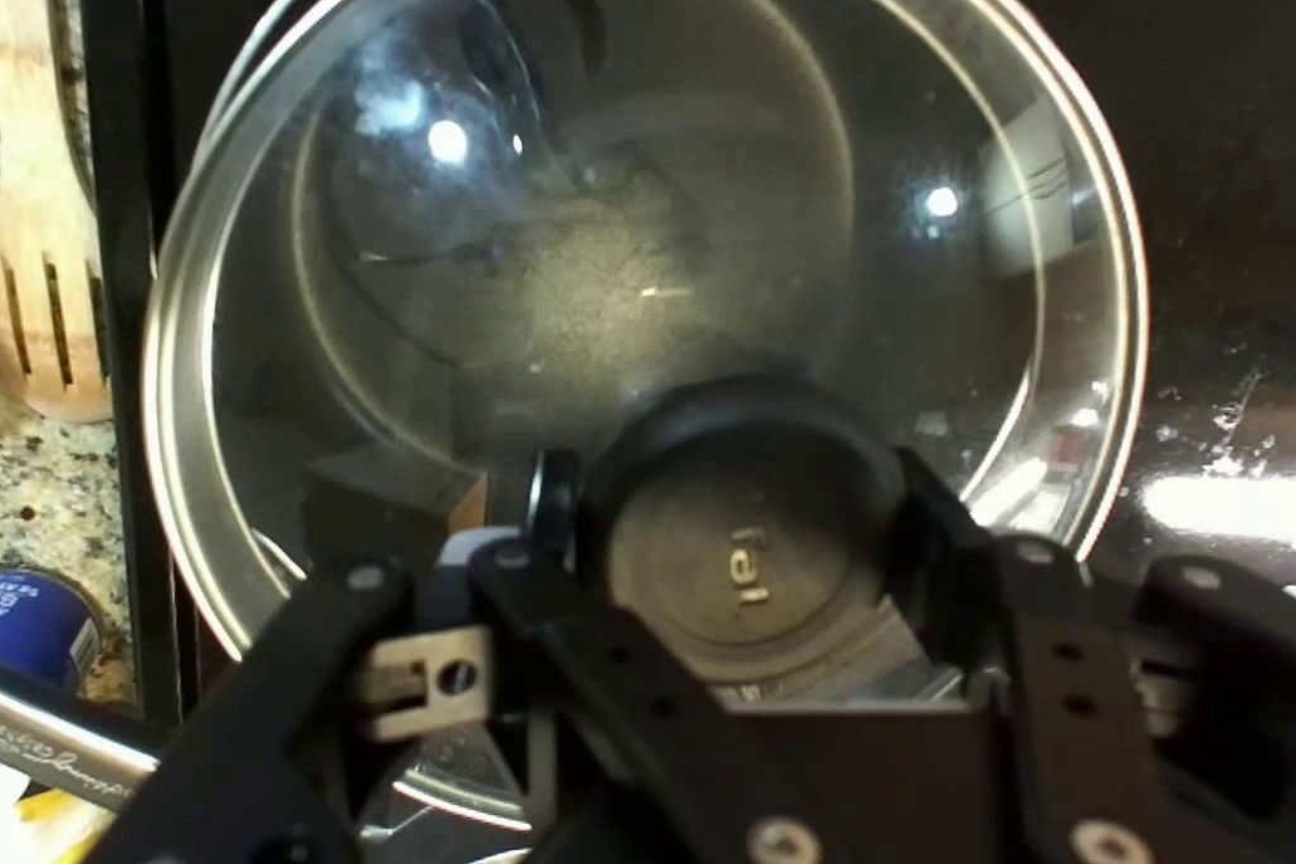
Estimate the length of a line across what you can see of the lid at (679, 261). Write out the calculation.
Real size ≈ 18.8 cm
Edge pixels: (151, 325), (1131, 207)
Size in pixels = √((1131 - 151)² + (325 - 207)²) = 987 px
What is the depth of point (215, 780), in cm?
8.3
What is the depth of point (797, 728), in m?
0.093
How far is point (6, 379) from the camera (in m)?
0.363
